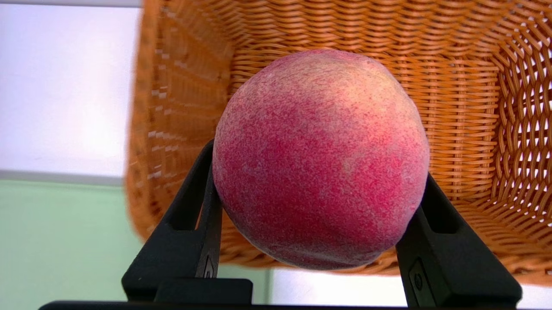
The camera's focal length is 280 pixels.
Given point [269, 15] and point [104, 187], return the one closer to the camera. point [269, 15]
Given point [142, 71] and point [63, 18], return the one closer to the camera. point [142, 71]
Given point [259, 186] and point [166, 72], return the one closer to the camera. point [259, 186]
